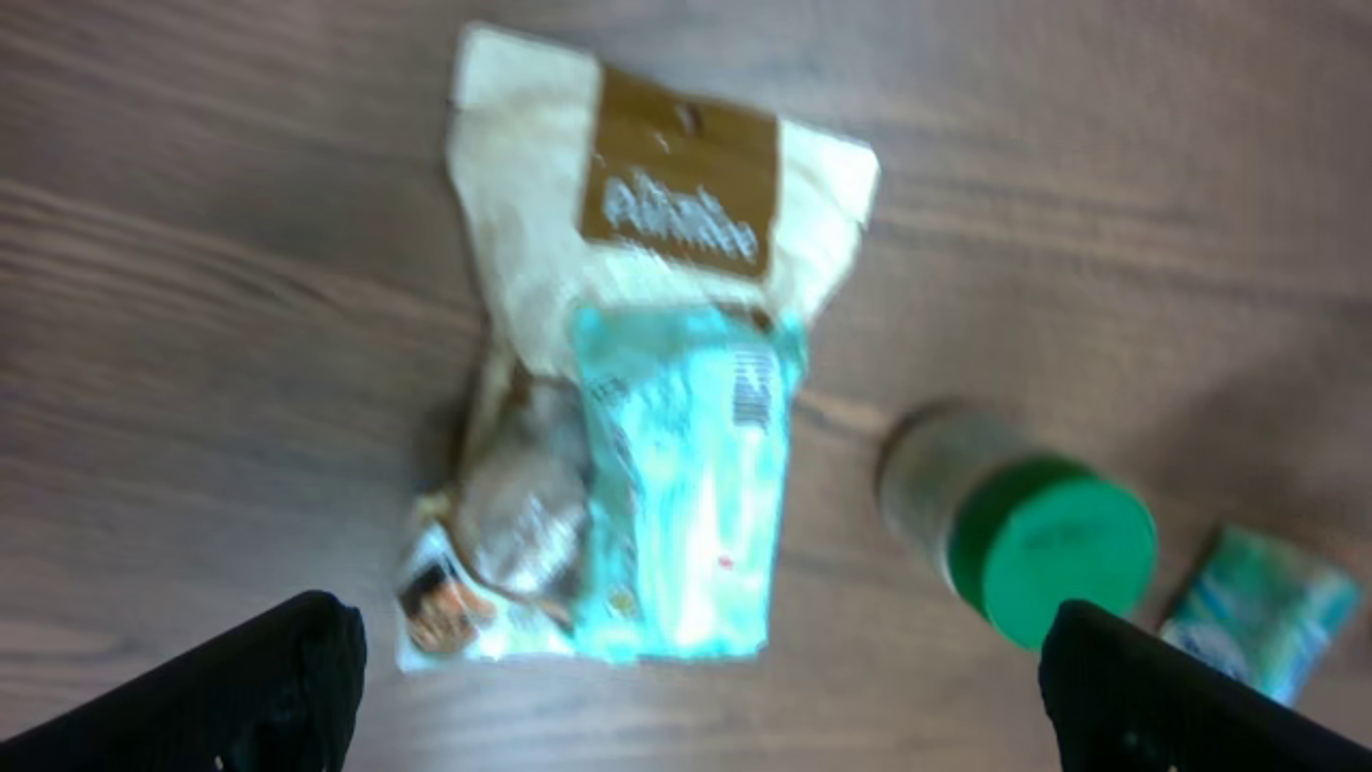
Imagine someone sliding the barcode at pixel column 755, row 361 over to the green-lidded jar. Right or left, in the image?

right

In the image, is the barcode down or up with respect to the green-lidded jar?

up

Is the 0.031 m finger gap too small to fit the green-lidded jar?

yes

